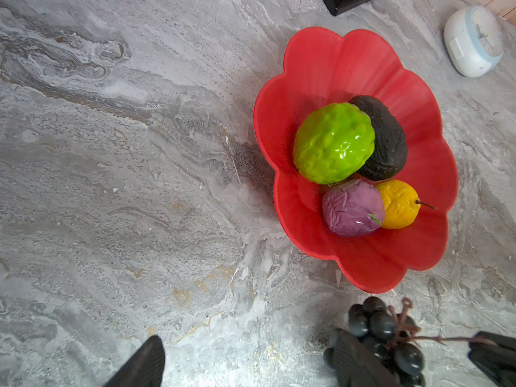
(1) If this photo were flipped top-to-bottom, on which side of centre would the dark avocado be: left or right?
Solution: right
(2) If the camera wanted to lean toward the dark avocado, which way would it lean, left or right?
Solution: right
